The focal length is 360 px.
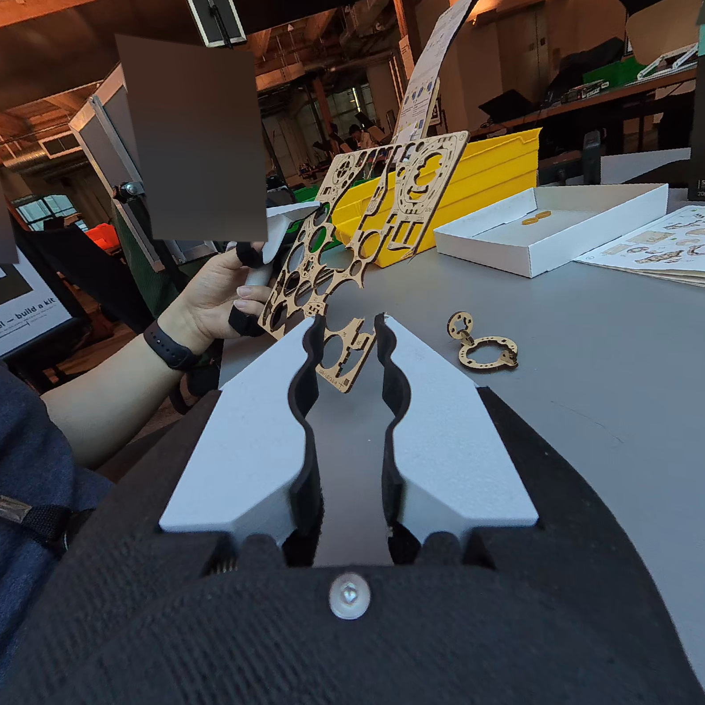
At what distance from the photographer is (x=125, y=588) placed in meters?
0.055

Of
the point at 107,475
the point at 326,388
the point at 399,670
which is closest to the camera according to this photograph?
the point at 399,670

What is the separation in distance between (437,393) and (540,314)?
0.241m

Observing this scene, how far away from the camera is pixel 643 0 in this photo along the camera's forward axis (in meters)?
1.451

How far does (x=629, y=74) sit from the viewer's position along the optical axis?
173.4cm

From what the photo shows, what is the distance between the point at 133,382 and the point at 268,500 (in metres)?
0.374

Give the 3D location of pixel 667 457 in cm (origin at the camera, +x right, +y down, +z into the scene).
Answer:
(14.2, 4.7, 16.0)

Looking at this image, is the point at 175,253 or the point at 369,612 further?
the point at 175,253

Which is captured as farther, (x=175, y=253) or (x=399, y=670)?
(x=175, y=253)

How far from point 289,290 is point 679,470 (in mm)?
287

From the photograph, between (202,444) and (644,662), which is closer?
(644,662)

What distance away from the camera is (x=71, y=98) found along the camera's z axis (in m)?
4.874

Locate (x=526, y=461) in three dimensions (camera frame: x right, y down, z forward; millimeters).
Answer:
(36, 23, 74)

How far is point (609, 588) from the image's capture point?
0.054 meters

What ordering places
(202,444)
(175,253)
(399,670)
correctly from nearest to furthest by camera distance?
(399,670), (202,444), (175,253)

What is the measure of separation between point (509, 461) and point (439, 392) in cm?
2.4

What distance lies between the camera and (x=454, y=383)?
9.6cm

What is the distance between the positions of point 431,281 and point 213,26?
8.052 feet

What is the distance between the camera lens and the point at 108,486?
0.916ft

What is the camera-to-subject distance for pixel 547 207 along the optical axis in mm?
499

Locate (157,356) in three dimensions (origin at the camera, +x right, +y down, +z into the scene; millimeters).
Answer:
(-210, 4, 387)

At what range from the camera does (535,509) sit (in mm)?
65

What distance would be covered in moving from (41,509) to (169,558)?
0.698 ft
